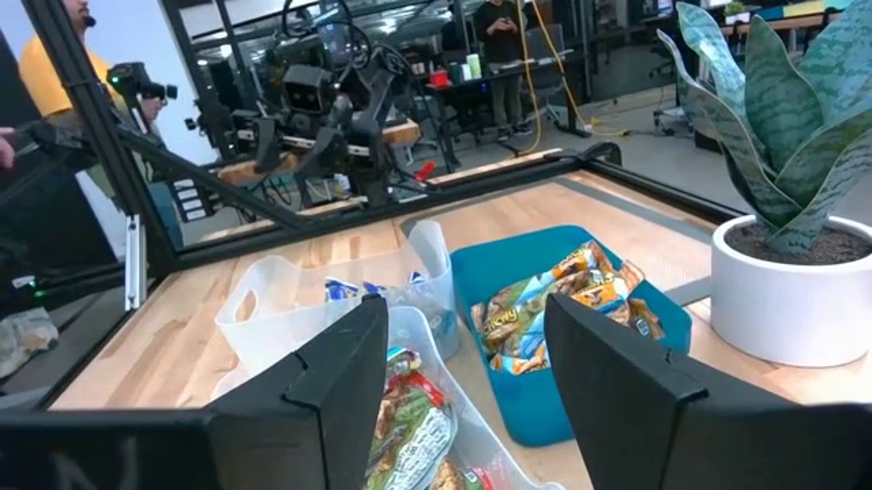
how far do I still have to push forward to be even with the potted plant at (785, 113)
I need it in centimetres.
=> approx. 18.1 centimetres
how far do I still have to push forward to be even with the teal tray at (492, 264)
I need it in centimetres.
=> approx. 28.3 centimetres
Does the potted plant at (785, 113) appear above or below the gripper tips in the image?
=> above
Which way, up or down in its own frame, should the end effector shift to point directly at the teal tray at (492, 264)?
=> down
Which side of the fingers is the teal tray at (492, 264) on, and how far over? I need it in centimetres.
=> right 4.3 centimetres
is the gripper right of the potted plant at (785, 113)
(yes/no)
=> no
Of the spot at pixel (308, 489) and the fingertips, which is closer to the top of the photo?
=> the fingertips
